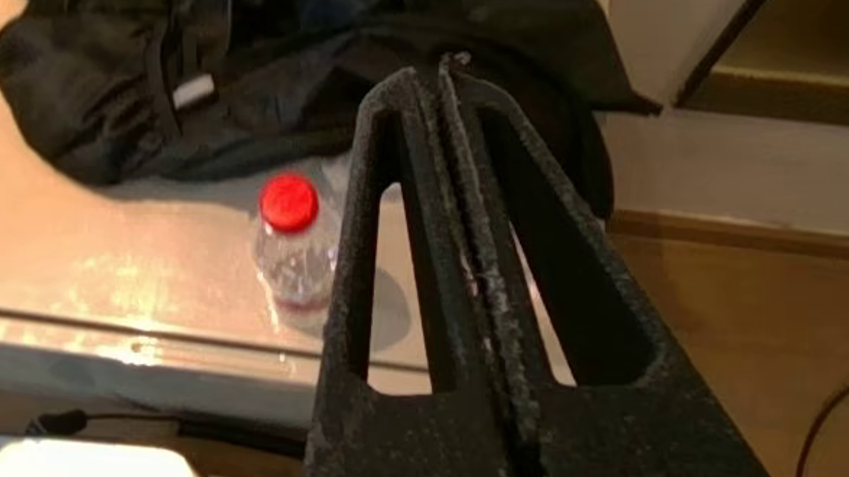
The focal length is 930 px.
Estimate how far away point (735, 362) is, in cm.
142.2
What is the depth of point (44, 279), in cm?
73.5
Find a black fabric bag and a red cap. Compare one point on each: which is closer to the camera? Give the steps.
Black fabric bag: pixel (194, 54), depth ~ 70.2 cm
Red cap: pixel (290, 203), depth ~ 51.0 cm
Comparison: 51.0 < 70.2
Closer: red cap
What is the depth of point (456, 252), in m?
0.097
